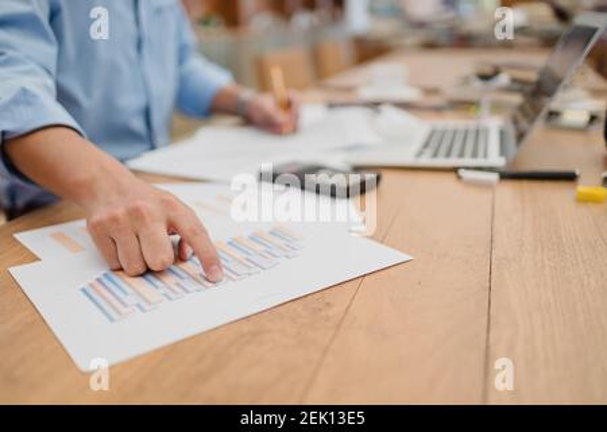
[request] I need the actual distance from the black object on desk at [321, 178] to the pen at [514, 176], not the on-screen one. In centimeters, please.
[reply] 21.4cm
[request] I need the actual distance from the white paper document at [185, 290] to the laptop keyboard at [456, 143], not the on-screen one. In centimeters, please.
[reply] 49.7cm
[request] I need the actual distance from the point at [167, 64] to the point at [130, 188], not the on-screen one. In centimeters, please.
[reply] 48.2cm
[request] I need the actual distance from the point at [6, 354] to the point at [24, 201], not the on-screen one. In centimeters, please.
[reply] 45.9cm
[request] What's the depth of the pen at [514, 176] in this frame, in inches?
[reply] 40.3in
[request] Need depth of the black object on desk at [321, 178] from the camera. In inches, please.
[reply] 39.1in
